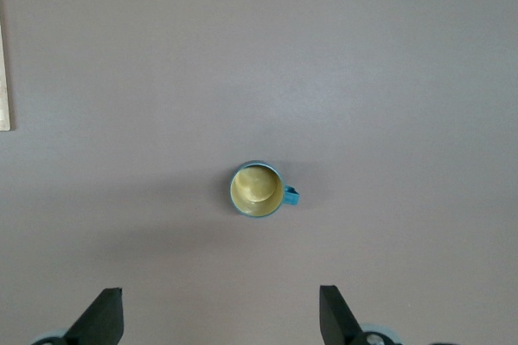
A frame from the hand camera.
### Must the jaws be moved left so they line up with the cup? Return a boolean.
False

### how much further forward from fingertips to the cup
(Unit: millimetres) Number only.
414

